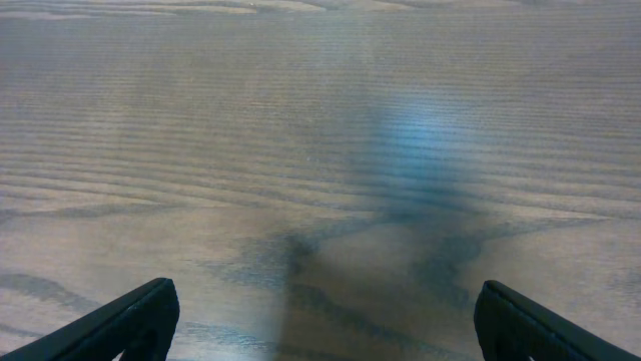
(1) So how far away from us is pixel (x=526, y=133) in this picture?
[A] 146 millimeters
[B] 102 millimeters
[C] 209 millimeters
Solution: [C]
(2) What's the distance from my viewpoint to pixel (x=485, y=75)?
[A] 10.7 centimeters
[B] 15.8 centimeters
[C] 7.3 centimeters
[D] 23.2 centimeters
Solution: [D]
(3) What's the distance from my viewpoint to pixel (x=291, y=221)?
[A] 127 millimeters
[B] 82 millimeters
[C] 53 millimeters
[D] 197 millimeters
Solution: [D]
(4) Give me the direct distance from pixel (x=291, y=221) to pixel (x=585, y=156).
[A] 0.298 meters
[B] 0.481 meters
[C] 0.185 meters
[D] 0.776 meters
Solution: [C]
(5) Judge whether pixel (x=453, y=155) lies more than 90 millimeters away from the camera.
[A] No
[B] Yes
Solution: [B]
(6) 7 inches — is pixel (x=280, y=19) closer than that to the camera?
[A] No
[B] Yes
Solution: [A]
